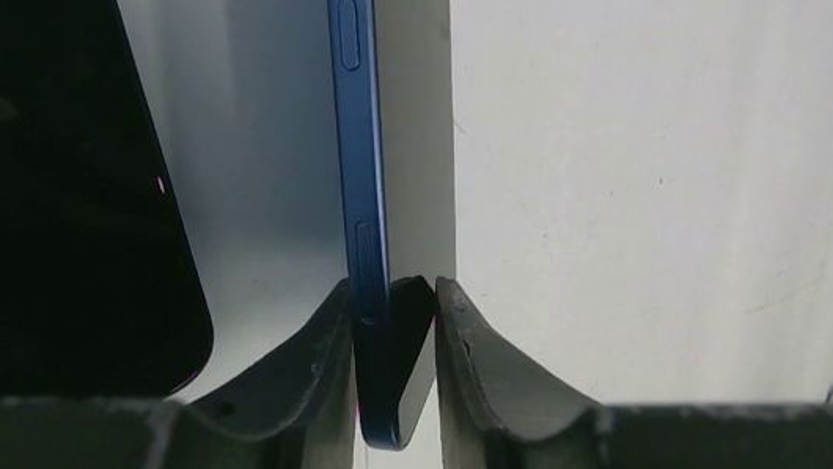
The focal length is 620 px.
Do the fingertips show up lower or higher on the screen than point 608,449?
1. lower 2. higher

2.

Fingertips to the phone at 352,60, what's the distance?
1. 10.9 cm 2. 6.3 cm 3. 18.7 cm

2.

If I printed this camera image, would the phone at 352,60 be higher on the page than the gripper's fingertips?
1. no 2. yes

2.

